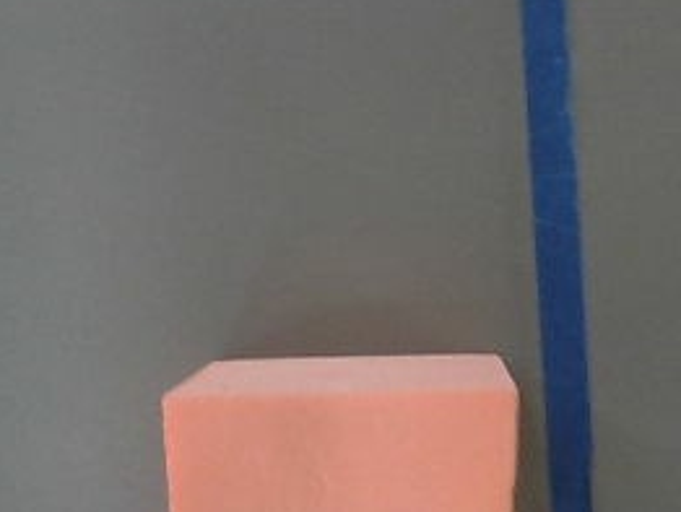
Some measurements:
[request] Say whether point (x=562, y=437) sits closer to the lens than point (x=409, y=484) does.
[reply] no
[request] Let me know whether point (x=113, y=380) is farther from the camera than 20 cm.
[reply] yes
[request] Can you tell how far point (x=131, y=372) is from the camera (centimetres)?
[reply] 26.6
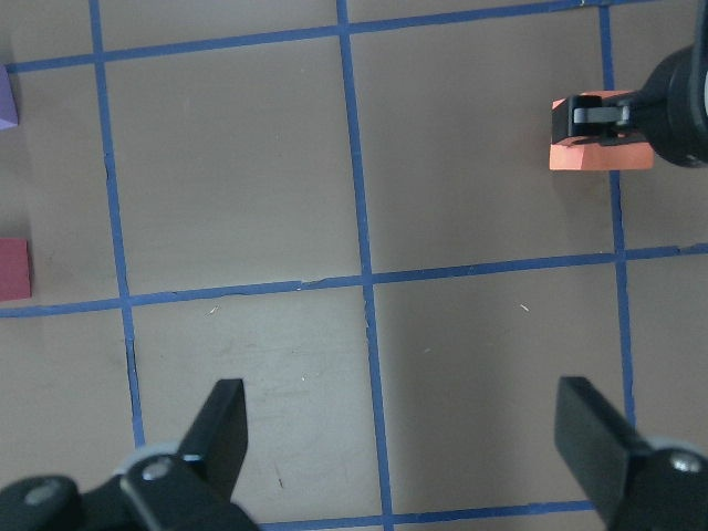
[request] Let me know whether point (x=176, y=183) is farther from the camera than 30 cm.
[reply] yes
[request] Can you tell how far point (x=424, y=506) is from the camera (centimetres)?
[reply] 51.0
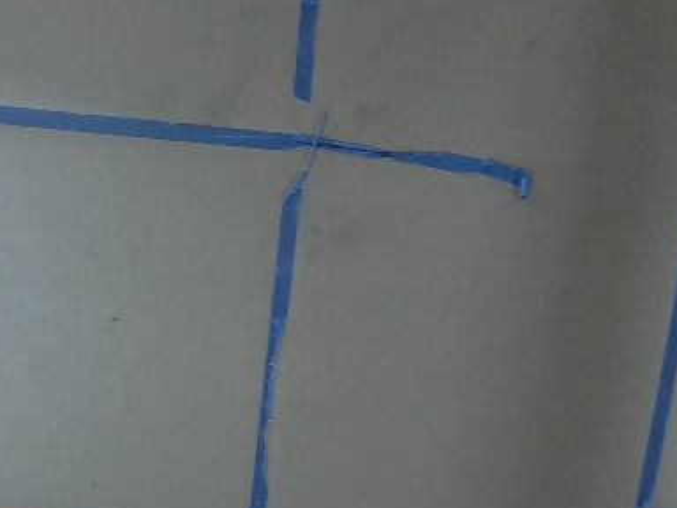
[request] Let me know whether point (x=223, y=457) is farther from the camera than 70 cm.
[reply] no
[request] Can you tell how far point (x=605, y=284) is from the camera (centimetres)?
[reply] 48.7
